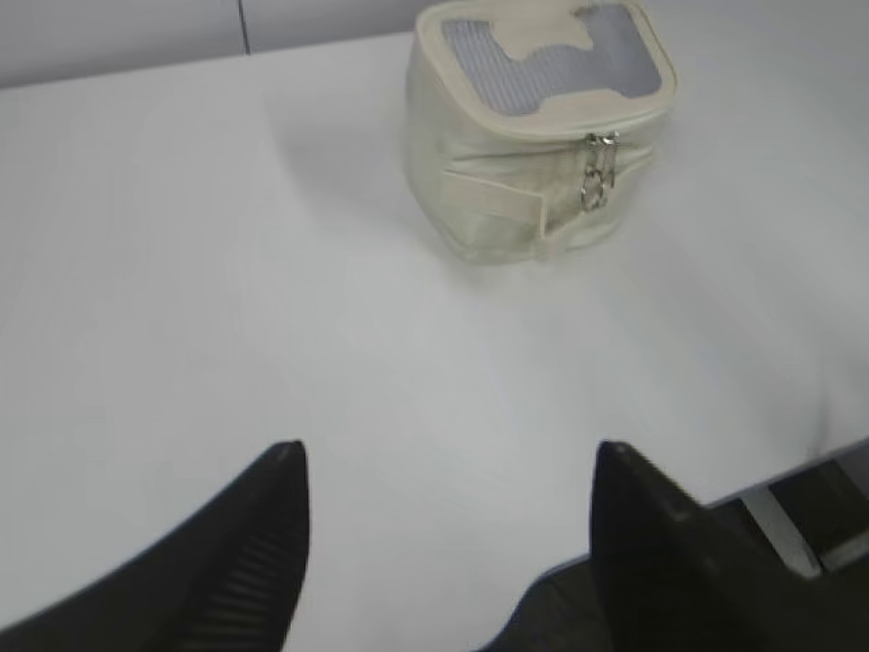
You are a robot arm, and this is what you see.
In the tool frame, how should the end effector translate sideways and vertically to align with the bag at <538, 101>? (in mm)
64 mm to the right; 42 mm up

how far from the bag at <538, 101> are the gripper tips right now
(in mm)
~377 mm

